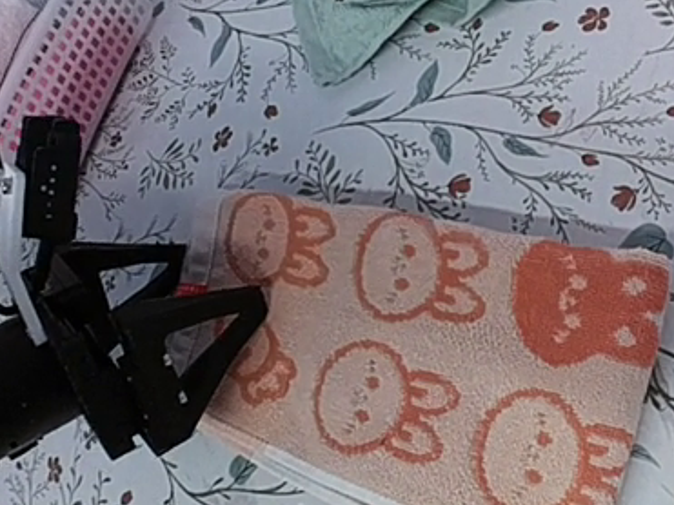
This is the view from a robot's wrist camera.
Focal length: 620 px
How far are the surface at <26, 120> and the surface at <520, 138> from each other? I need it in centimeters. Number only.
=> 21.8
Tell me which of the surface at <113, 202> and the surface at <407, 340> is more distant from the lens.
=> surface at <113, 202>
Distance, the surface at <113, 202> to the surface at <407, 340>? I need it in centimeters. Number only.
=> 27.5
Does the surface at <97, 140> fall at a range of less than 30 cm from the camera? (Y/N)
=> N
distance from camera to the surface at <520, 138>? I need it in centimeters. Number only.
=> 27.4
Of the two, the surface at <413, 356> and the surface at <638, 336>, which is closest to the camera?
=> surface at <638, 336>
